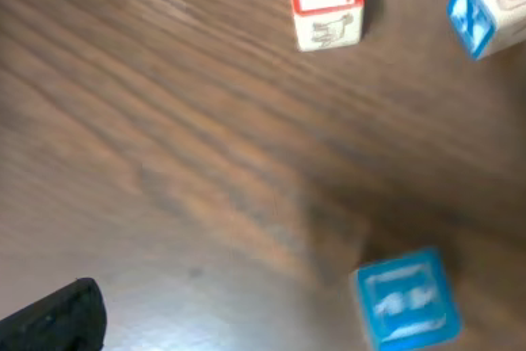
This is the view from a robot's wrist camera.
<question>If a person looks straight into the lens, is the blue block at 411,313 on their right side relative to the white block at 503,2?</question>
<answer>yes</answer>
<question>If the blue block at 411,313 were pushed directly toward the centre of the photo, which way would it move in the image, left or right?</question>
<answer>left</answer>
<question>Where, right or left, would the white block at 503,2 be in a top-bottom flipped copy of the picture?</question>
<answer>right</answer>
